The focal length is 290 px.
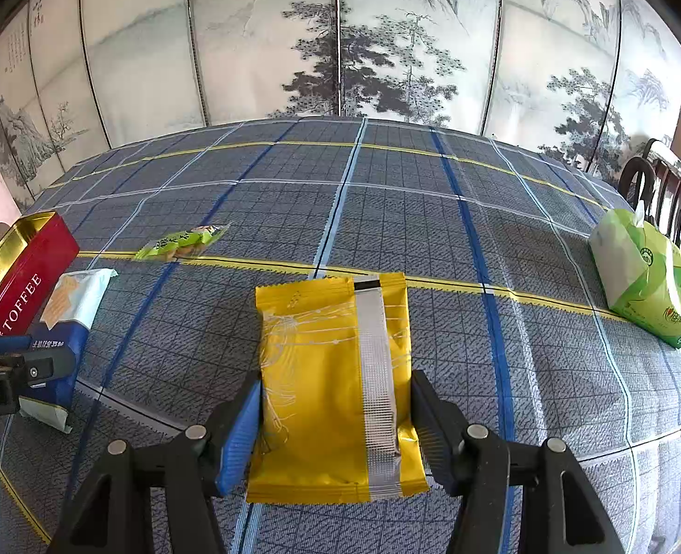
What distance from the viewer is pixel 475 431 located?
0.223 ft

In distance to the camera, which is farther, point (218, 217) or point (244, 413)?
point (218, 217)

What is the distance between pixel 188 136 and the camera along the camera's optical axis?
41.0 cm

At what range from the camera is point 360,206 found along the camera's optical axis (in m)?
0.221

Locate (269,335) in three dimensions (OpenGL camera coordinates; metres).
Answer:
(-0.030, -0.025, -0.117)

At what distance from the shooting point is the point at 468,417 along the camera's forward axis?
108 mm

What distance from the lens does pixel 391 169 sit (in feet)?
0.897

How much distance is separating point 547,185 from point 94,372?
490 millimetres

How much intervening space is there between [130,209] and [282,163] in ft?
0.571

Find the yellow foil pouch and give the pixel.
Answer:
(335, 388)

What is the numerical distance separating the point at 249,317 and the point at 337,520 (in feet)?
0.360

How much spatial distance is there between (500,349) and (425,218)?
0.385 ft

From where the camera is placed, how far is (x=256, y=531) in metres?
0.074

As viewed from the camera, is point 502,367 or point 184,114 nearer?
point 502,367

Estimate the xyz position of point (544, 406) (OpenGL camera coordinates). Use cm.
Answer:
(10.6, -6.3, -10.7)

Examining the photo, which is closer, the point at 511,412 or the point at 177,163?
the point at 511,412

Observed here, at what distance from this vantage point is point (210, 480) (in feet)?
0.176

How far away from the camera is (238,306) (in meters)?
0.153
